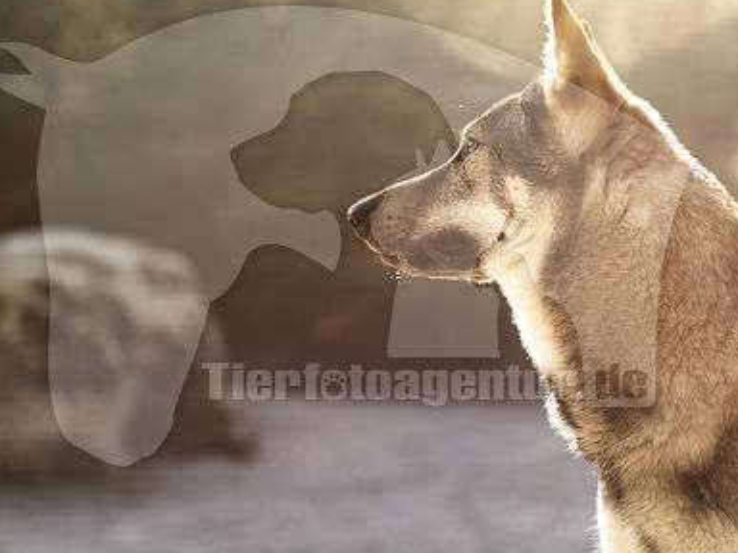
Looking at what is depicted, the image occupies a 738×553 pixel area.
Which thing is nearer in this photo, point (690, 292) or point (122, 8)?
point (690, 292)

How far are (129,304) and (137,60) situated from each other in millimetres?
1152

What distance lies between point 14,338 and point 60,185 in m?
0.71

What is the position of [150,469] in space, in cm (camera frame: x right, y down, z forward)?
(-102, 90, 430)

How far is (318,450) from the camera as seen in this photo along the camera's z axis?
172 inches

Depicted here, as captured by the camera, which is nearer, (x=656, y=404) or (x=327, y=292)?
(x=656, y=404)

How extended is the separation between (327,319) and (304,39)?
130 centimetres

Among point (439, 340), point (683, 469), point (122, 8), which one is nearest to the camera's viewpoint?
point (683, 469)

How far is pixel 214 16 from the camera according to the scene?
4.30m

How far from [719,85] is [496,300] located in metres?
1.19

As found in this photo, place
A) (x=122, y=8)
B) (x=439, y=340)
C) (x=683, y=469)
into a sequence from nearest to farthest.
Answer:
(x=683, y=469), (x=439, y=340), (x=122, y=8)

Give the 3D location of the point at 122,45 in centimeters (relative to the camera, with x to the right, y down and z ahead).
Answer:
(-106, -99, 393)

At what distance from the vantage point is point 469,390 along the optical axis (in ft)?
9.92

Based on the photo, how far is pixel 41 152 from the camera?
3879 millimetres

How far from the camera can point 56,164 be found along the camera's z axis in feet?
12.4

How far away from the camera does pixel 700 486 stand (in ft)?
5.10

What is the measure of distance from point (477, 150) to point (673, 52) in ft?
6.58

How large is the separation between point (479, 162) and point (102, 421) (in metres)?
2.76

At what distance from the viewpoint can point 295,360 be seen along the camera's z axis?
4424 mm

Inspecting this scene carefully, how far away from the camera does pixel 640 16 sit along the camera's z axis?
322 cm

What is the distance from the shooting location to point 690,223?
1.56 metres

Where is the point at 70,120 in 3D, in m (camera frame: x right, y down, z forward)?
(-1.16, -0.61, 3.56)

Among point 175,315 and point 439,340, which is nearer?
point 439,340
